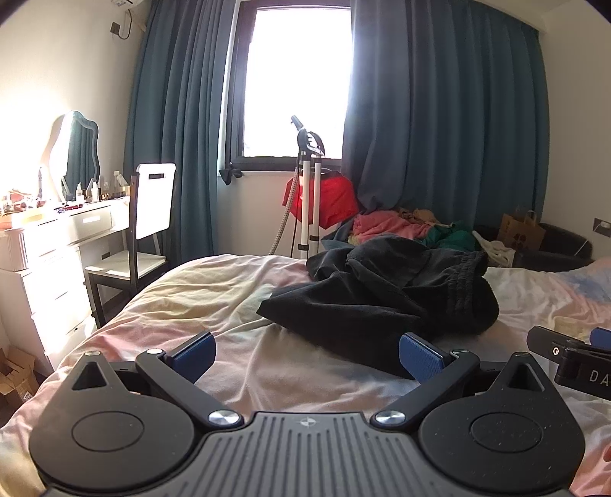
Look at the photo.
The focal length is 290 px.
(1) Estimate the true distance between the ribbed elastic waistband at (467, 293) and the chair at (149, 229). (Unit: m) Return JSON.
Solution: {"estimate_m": 1.36}
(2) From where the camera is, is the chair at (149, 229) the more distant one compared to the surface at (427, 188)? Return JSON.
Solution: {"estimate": false}
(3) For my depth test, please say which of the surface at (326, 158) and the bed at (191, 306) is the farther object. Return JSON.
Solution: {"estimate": "surface at (326, 158)"}
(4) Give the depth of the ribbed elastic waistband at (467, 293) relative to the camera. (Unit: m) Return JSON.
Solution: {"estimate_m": 0.44}
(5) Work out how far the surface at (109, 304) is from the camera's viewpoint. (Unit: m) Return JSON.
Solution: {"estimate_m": 1.60}
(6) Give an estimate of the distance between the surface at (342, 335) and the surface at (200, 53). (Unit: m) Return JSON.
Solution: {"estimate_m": 1.99}
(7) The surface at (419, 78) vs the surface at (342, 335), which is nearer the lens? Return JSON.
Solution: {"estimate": "surface at (342, 335)"}
